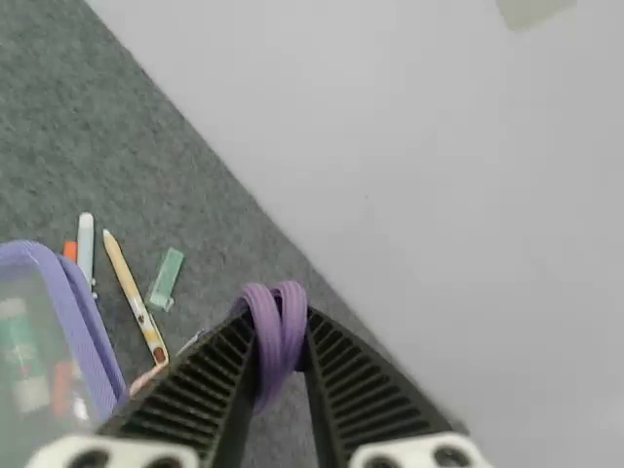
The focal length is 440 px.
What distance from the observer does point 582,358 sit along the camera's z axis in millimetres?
506

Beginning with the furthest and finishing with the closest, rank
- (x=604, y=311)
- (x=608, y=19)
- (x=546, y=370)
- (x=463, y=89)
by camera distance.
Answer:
(x=546, y=370) → (x=604, y=311) → (x=463, y=89) → (x=608, y=19)

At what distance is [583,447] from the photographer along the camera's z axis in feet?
1.970

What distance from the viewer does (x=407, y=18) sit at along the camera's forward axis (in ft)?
1.240

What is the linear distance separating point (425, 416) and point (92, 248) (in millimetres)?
368

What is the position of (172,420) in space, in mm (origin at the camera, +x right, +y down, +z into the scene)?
(-28, 35, 83)

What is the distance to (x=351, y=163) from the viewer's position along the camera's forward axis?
18.77 inches

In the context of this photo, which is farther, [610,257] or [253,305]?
[610,257]

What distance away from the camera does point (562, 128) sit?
37.4 cm

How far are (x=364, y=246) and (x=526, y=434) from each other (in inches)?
14.68

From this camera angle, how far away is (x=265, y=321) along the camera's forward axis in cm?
11.9

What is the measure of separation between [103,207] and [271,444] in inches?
11.01

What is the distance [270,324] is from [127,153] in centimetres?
38.3

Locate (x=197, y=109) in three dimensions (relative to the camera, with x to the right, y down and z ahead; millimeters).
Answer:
(-141, -142, 500)

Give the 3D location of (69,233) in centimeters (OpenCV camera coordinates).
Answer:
(-21.4, -0.1, 37.5)

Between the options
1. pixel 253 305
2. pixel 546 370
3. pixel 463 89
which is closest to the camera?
pixel 253 305

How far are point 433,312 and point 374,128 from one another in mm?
248

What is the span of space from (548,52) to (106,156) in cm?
39.8

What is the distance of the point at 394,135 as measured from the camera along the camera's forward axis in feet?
1.448

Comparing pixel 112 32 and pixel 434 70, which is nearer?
pixel 434 70

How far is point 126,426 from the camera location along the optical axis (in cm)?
7.9

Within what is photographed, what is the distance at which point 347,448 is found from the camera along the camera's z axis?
8.1 cm

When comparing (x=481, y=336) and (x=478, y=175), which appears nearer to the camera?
(x=478, y=175)
